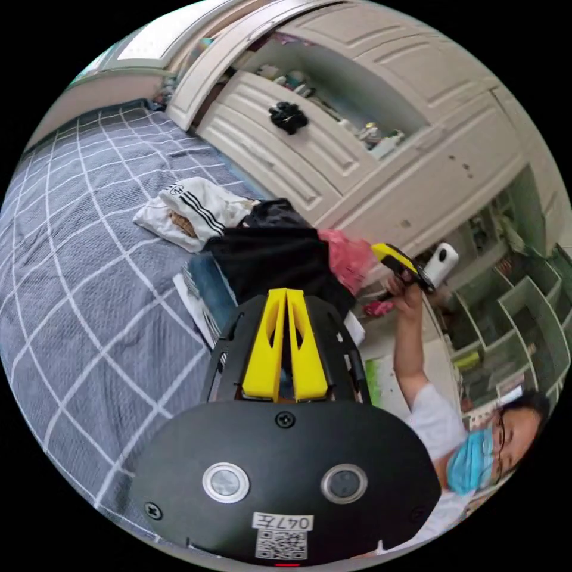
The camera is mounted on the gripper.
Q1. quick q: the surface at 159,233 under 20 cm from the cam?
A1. No.

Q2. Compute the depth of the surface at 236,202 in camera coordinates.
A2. ~59.9 cm.

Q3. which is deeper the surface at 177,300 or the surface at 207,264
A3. The surface at 177,300.

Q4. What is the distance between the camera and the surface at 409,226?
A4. ~77.8 cm.

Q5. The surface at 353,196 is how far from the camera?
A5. ~80.2 cm.

